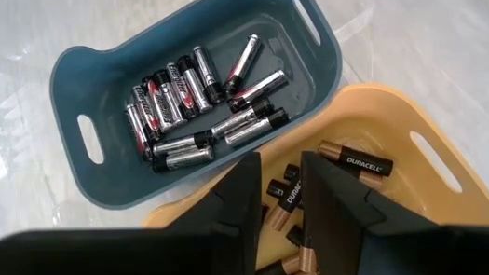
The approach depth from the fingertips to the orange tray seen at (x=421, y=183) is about 4.7 centimeters.
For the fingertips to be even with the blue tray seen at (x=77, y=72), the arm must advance 9.2 centimeters.
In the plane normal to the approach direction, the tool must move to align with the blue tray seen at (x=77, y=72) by 12.1 centimeters left and 1.6 centimeters up.
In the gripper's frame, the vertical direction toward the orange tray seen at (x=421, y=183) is down.
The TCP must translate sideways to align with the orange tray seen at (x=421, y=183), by 8.4 centimeters right.
